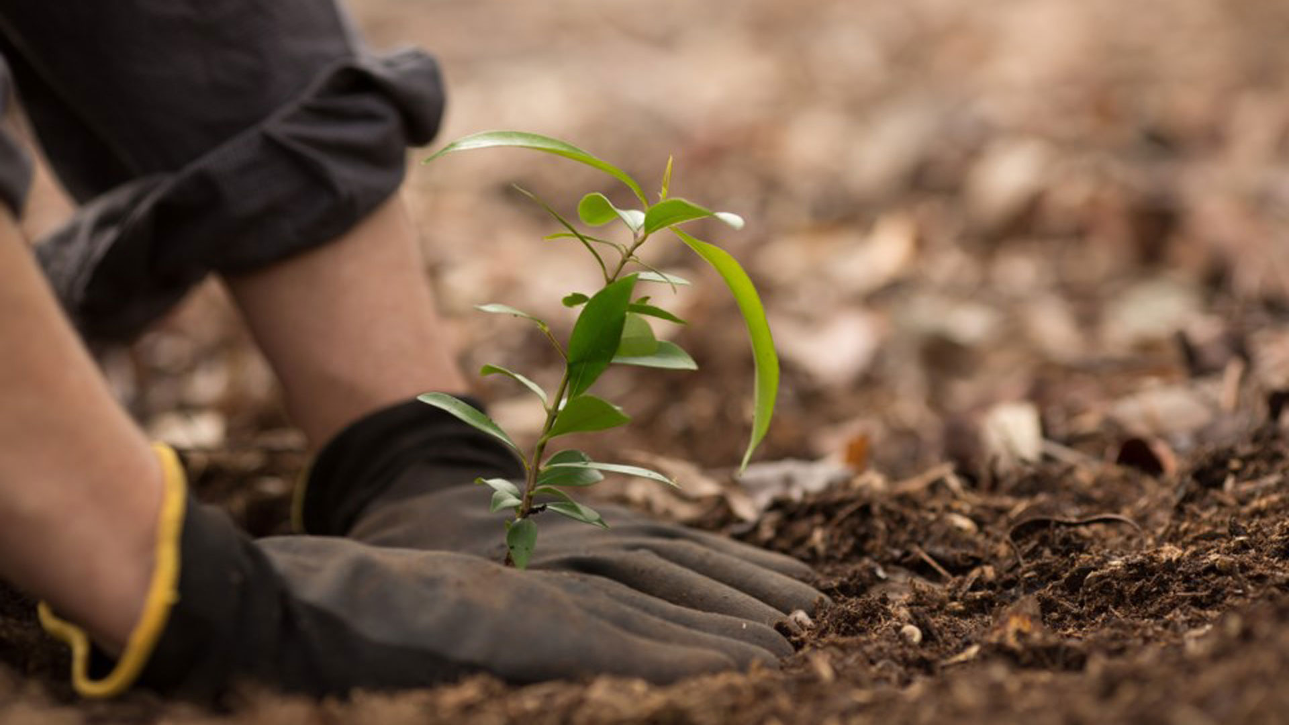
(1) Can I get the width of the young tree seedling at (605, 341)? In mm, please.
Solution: roughly 97 millimeters
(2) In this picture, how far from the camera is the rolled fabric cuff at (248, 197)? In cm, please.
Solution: Roughly 72.7 centimeters from the viewpoint.
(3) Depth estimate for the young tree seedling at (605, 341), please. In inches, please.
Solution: 23.3 inches, roughly.
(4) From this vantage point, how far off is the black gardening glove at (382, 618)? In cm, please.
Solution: It's 56.2 centimeters away.
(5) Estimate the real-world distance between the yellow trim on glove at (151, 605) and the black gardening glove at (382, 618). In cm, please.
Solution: They're about 6.7 centimeters apart.
